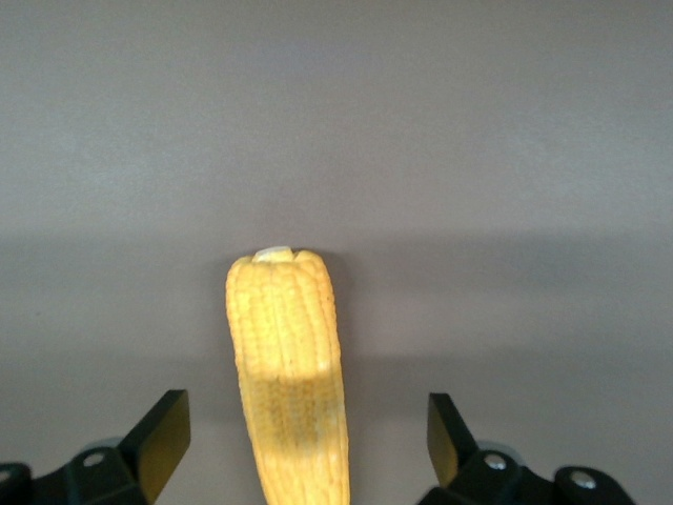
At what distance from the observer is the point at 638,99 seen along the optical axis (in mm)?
207

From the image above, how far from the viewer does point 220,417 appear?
0.756ft

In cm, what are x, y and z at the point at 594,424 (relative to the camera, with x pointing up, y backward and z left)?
(-9.7, -22.9, -14.5)

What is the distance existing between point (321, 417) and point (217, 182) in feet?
0.421

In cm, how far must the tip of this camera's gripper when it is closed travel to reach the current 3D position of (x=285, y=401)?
2.2

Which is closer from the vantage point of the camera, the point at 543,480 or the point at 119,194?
the point at 543,480

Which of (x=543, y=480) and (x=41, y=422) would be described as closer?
(x=543, y=480)

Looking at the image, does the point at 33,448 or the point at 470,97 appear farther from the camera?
the point at 33,448

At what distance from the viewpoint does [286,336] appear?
6.92 inches

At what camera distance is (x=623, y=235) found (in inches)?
8.49

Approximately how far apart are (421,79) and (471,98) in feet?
0.091

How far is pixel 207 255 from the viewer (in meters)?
0.218

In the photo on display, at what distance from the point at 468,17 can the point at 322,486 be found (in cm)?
24.0

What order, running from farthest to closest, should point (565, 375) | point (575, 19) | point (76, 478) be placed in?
point (565, 375), point (575, 19), point (76, 478)

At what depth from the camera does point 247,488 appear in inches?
9.30

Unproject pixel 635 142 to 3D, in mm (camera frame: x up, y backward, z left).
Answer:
(58, -210, -154)

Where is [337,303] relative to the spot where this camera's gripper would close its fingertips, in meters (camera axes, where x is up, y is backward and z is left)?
(0.033, -0.057, -0.010)

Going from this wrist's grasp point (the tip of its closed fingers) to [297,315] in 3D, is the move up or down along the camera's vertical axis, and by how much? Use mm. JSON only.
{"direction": "up", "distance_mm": 33}

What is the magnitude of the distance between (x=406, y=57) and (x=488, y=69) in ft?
0.139

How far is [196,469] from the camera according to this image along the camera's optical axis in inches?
9.25

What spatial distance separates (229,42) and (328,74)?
5.2cm

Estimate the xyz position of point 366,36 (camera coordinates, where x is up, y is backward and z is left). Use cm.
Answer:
(11.0, -20.4, -1.4)

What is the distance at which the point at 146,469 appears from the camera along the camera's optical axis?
0.380 feet

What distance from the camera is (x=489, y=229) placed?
0.708 ft

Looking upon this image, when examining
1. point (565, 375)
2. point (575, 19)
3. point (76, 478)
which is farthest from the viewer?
point (565, 375)

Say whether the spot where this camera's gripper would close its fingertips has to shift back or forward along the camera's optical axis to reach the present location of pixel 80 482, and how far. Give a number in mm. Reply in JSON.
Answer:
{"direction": "back", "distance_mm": 67}

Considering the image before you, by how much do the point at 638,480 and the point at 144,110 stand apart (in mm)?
343
